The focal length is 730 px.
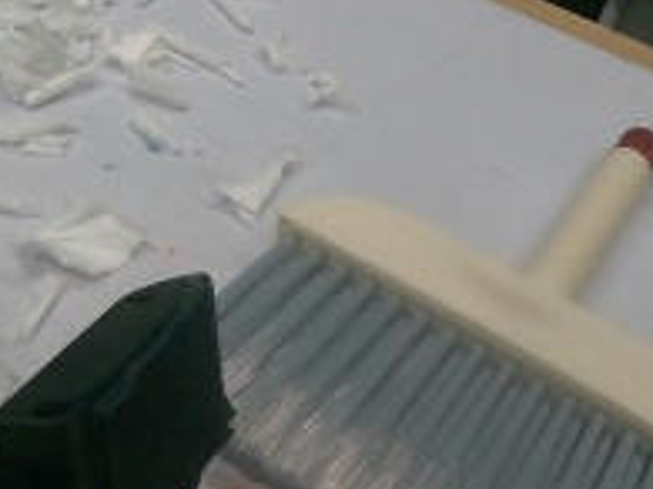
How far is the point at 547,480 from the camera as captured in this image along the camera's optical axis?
19.1 centimetres

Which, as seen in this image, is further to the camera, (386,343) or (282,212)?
(282,212)

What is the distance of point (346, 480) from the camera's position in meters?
0.184

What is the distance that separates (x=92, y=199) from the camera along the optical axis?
25.4 centimetres

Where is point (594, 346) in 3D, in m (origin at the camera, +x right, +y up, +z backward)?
(0.085, -0.032, -0.221)

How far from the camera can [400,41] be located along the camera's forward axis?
39.0cm

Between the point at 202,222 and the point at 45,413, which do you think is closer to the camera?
the point at 45,413

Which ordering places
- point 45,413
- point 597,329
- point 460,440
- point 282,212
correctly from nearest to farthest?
1. point 45,413
2. point 460,440
3. point 597,329
4. point 282,212

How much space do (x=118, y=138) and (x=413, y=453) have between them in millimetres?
163

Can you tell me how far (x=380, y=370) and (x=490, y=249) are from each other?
3.14 inches

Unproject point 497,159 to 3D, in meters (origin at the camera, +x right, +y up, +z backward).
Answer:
(0.075, 0.038, -0.316)

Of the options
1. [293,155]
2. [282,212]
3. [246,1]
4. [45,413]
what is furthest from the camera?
[246,1]

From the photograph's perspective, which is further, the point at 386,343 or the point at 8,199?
the point at 8,199

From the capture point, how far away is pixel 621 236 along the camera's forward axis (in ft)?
0.943

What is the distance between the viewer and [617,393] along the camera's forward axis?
0.204 metres

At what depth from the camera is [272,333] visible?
0.217m

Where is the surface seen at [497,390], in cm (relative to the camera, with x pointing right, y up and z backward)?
(5.1, -4.3, -21.0)

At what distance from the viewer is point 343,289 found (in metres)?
0.233

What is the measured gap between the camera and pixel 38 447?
67 millimetres

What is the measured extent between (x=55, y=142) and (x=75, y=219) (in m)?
0.043

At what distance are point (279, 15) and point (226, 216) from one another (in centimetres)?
16.8

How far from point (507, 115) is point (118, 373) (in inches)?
12.00

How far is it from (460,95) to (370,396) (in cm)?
19.6
